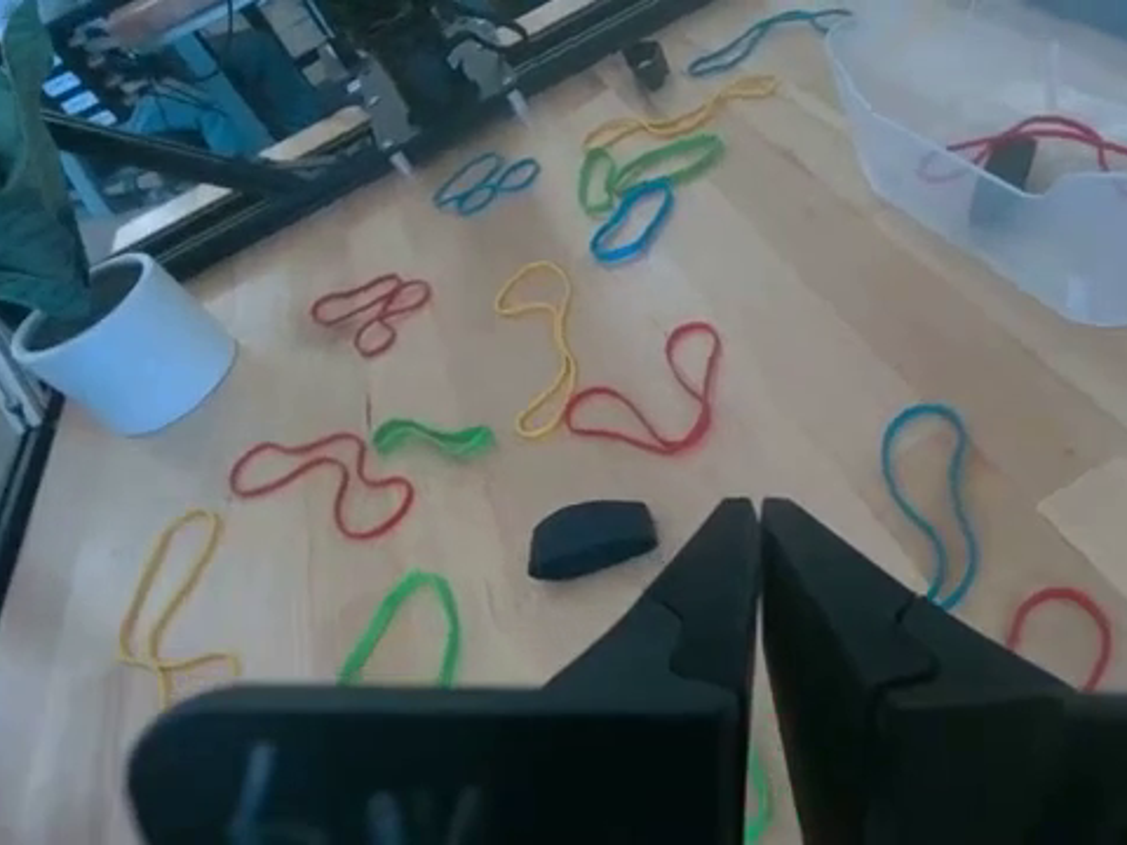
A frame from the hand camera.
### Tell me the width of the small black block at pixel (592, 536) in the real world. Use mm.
27 millimeters.

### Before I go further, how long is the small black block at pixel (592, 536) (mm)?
51 millimeters.

